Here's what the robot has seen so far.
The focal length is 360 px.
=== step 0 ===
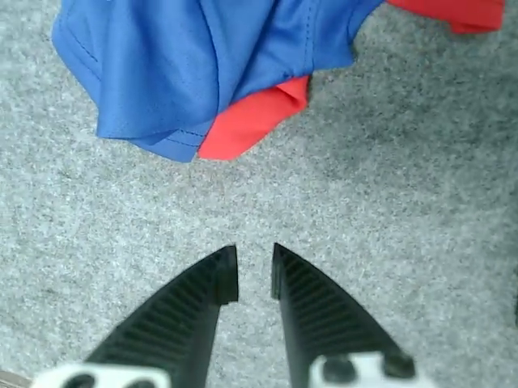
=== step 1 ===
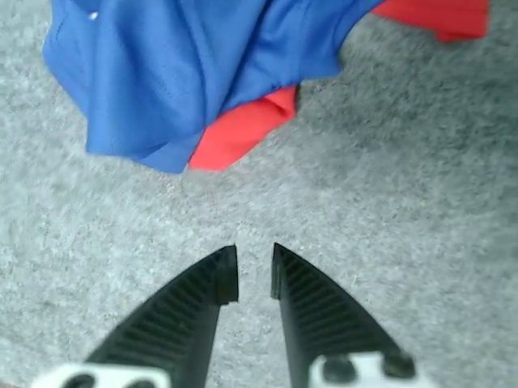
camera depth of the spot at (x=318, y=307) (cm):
9.9
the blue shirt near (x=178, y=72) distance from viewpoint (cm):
14.4
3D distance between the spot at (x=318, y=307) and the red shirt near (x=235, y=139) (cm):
10.8
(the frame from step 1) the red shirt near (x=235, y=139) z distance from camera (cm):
18.5
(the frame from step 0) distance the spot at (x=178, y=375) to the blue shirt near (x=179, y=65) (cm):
11.1
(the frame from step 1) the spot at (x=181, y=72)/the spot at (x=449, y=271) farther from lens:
spot at (x=449, y=271)
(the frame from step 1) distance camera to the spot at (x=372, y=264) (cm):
20.3
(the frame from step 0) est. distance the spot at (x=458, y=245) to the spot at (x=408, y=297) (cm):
3.9
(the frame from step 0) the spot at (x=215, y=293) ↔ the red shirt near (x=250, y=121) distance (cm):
9.7
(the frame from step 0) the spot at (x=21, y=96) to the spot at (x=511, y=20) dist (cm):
25.6
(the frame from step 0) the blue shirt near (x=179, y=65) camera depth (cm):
14.2
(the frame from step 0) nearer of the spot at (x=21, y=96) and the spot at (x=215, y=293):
spot at (x=215, y=293)
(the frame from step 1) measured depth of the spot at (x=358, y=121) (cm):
18.6
